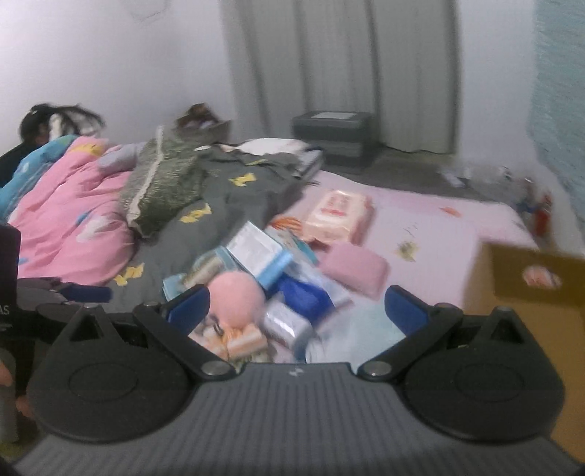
The point at (416, 80) or the point at (253, 92), which one's closer? Tell me briefly.
the point at (416, 80)

Which one is closer up, the point at (117, 30) or the point at (281, 265)? Tell me briefly.
Should be the point at (281, 265).

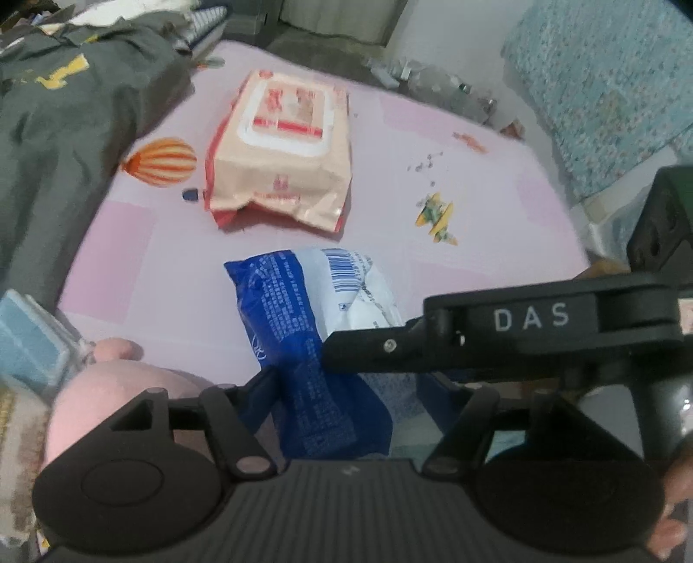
The pink sheet at pixel (455, 152) or the pink plush at pixel (108, 390), which one's closer? Tell me briefly.
the pink plush

Which one is closer up, the point at (174, 61) or the point at (221, 67)? Tell me briefly.
Should be the point at (174, 61).

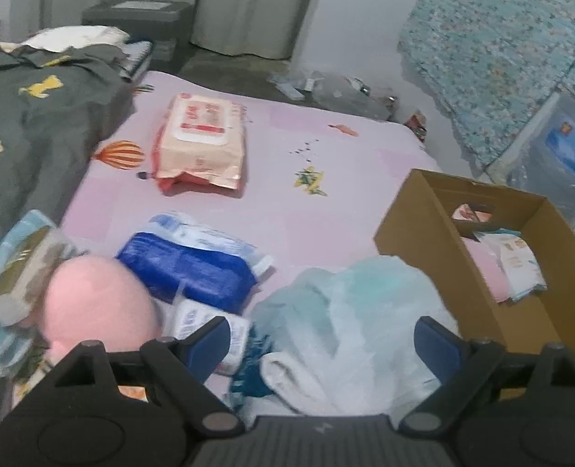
The blue-white pack at pixel (190, 264) or the pale green cloth at pixel (356, 319), which one's closer? Tell me briefly.
the pale green cloth

Which one is closer up, the pink plush at pixel (99, 301) or the red-white wipes pack at pixel (202, 135)? Tell me briefly.
Should be the pink plush.

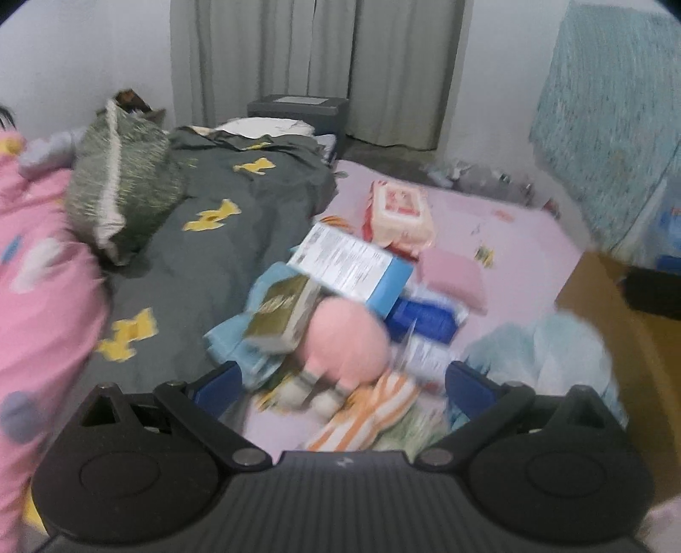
The pink folded cloth at pixel (458, 272) or the point at (316, 406), which one's closer? Tell me briefly.
the point at (316, 406)

Which one is closer up, the orange striped cloth at pixel (370, 409) or the blue-white box at pixel (353, 268)? Tell me briefly.
Should be the orange striped cloth.

